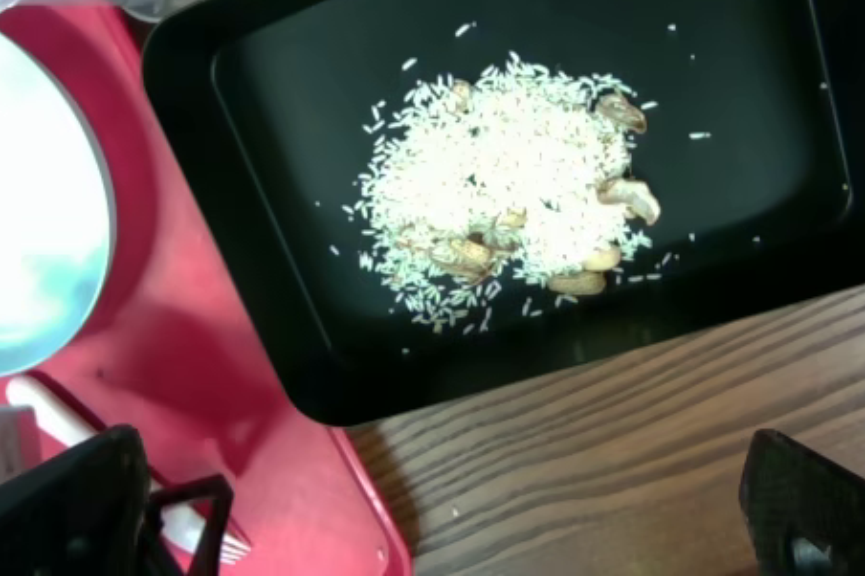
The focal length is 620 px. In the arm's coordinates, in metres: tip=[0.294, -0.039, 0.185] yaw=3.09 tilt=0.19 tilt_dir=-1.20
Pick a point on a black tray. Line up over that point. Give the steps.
Black tray: at (800, 194)
Going straight down, the gripper lands at: (480, 204)
Error right in the image ≈ 0.138 m
Error up in the image ≈ 0.008 m
Image right, in the arm's axes = (cos(yaw), sin(yaw)) = (cos(3.09), sin(3.09)) = (-0.999, 0.052)
Image up, in the arm's axes = (-sin(yaw), cos(yaw)) = (-0.052, -0.999)
Move = error right · image right + error up · image up = 0.138 · (-0.999, 0.052) + 0.008 · (-0.052, -0.999) = (-0.138, -0.001) m
Goal = tip + move = (0.294, -0.039) + (-0.138, -0.001) = (0.156, -0.040) m
Length of the move = √((-0.138)² + (-0.001)²) = 0.138 m
Lined up before the move (within 0.02 m)? 0.138 ≥ 0.02, so no
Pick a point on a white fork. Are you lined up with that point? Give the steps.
White fork: at (60, 421)
Going straight down, the gripper lands at: (480, 204)
Error right in the image ≈ -0.223 m
Error up in the image ≈ -0.126 m
Image right, in the arm's axes = (cos(yaw), sin(yaw)) = (cos(3.09), sin(3.09)) = (-0.999, 0.052)
Image up, in the arm's axes = (-sin(yaw), cos(yaw)) = (-0.052, -0.999)
Move = error right · image right + error up · image up = -0.223 · (-0.999, 0.052) + (-0.126) · (-0.052, -0.999) = (0.229, 0.114) m
Goal = tip + move = (0.294, -0.039) + (0.229, 0.114) = (0.523, 0.075) m
Length of the move = √(0.229² + 0.114²) = 0.256 m
Lined up (within 0.02 m)? 0.256 ≥ 0.02, so no
